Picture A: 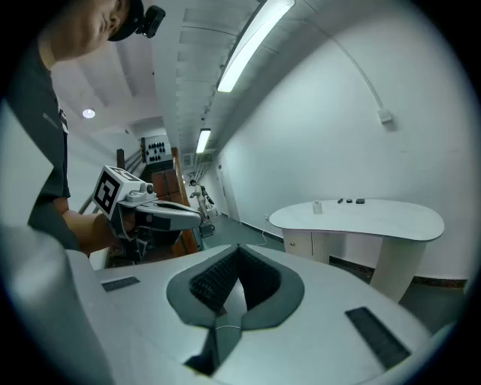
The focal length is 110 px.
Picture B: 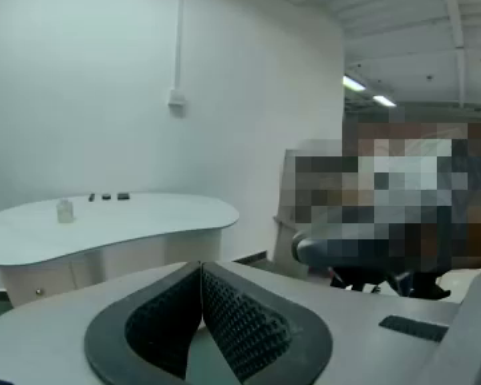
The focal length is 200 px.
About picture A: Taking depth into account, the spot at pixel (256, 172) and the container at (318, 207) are one hundred thirty-two centimetres apart.
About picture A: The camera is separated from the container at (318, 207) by seventy-four centimetres.
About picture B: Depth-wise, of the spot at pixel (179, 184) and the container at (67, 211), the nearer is the container at (67, 211).
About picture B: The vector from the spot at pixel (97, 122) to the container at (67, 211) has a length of fifty-four centimetres.
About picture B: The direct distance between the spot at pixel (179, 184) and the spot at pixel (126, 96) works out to sixty-four centimetres.
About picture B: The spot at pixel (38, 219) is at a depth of fifty-eight centimetres.
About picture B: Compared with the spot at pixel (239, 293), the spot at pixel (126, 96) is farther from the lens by eighty-three centimetres.
